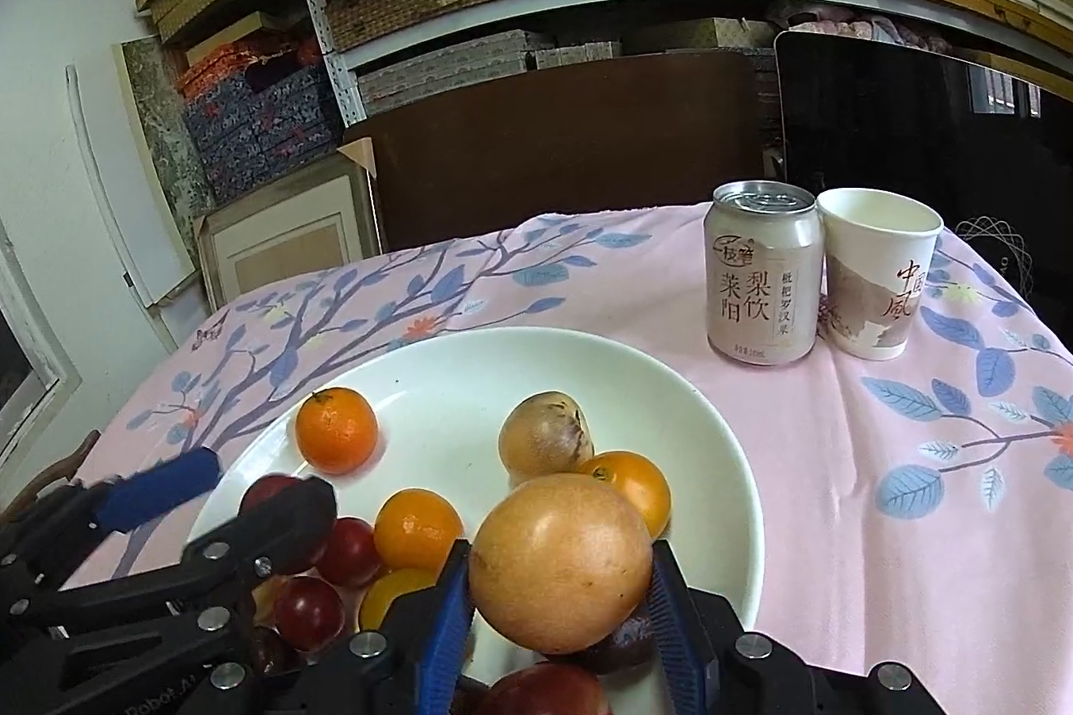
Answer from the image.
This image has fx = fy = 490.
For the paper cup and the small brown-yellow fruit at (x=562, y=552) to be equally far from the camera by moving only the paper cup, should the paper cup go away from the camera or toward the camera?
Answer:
toward the camera
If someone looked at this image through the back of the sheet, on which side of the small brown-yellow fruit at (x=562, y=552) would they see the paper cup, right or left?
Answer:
left
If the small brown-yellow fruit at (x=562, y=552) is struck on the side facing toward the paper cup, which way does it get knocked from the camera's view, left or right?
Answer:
left
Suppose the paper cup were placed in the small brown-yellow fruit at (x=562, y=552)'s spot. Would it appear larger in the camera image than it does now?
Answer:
yes
